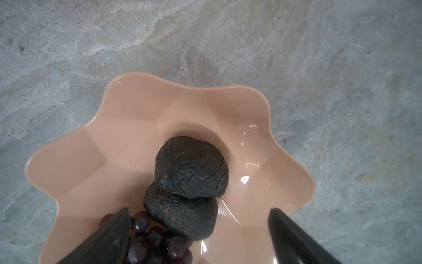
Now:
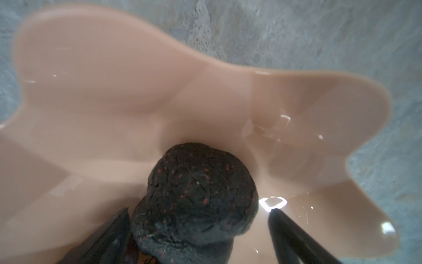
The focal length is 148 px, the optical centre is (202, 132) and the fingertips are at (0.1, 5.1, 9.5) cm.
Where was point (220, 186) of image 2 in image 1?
[197, 154]
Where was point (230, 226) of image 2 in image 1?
[205, 179]
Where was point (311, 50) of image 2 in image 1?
[252, 75]
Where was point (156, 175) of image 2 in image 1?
[160, 153]
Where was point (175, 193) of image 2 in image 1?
[170, 158]
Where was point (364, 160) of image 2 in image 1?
[316, 147]
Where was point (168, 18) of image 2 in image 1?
[165, 67]
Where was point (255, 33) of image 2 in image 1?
[215, 69]
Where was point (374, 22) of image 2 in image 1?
[287, 56]
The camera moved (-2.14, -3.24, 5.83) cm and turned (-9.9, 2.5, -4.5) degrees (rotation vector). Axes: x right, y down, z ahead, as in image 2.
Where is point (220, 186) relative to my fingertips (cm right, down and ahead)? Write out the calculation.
In image 1: (197, 154)
Lens distortion: small
Corrected for the turn = (197, 154) rotated by (9.9, -2.5, 4.5) degrees = (190, 128)
Parallax in y = 128 - 186 = -58 px
Pixels from centre = 128 - 132 = -4 px
Depth = (focal length * move down - pixels from centre * move ahead) / parallax = (148 * (-3.24) - (-4) * 5.83) / (-58) = (-479.52 - (-23.32)) / (-58) = -456.2 / (-58) = 7.9 cm
Right of the camera: about 1.0 cm
Down from the camera: about 2.7 cm
Offset = (right, down, depth) - fingertips = (1.0, 2.7, 7.9) - (0.1, 5.1, 9.5) = (0.9, -2.4, -1.6) cm
Between the fingers? no
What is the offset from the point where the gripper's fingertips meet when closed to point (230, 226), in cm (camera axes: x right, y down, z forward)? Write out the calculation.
In image 1: (205, 179)
Lens distortion: small
Corrected for the turn = (205, 179) rotated by (9.9, -2.5, 4.5) degrees = (196, 152)
Parallax in y = 152 - 226 = -74 px
Pixels from centre = 152 - 132 = 20 px
Depth = (focal length * move down - pixels from centre * move ahead) / parallax = (148 * (-3.24) - 20 * 5.83) / (-74) = (-479.52 - 116.6) / (-74) = -596.12 / (-74) = 8.1 cm
Right of the camera: about 1.6 cm
Down from the camera: about 4.8 cm
Offset = (right, down, depth) - fingertips = (1.6, 4.8, 8.1) - (0.1, 5.1, 9.5) = (1.5, -0.3, -1.4) cm
Between the fingers? yes
